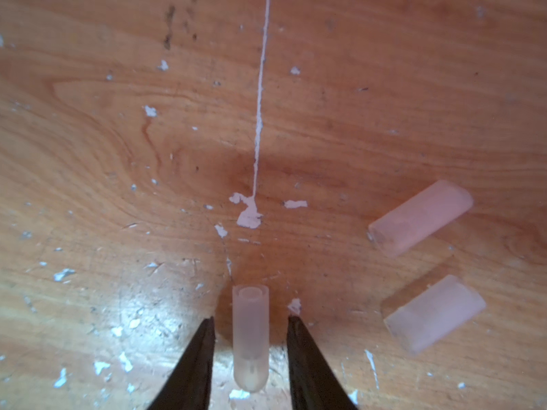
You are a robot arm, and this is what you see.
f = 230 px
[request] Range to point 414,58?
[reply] Roughly 10.4 cm.
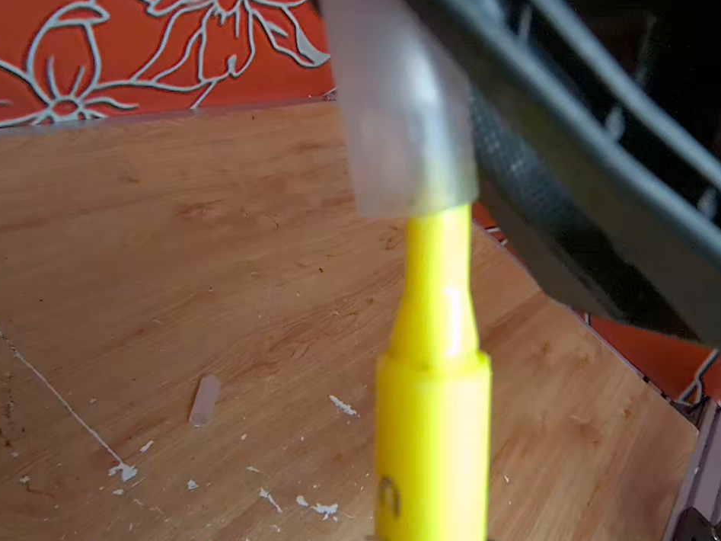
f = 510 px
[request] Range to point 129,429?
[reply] Roughly 39.8 cm.
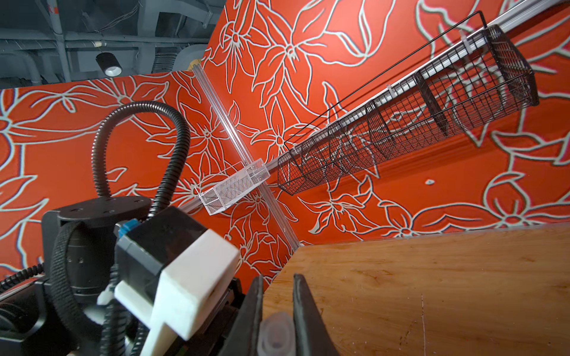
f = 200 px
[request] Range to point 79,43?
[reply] Roughly 193.1 cm.
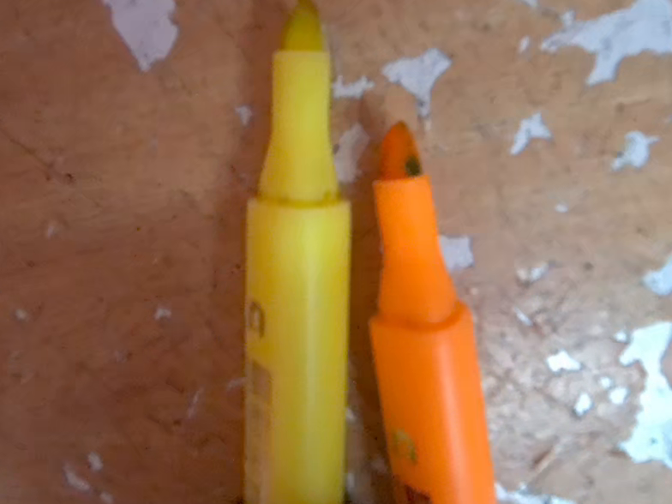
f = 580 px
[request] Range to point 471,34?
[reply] Roughly 8.8 cm.
